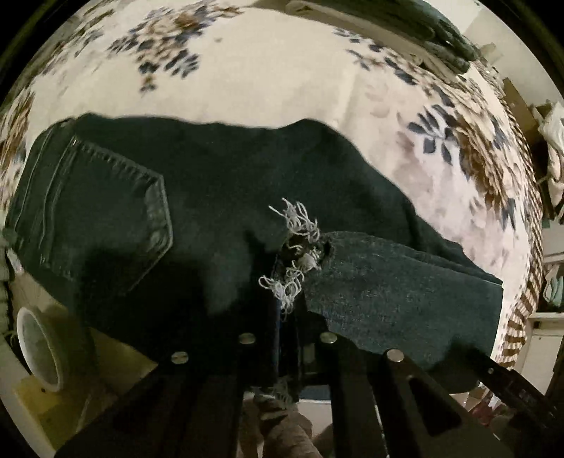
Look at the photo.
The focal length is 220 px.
Q: Camera-to-floral blanket at (267,70) range in cm?
A: That's 16.1 cm.
Q: Point to the frayed rip, then give the depth in cm.
A: (296,242), 12.5 cm
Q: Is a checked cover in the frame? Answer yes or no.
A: no
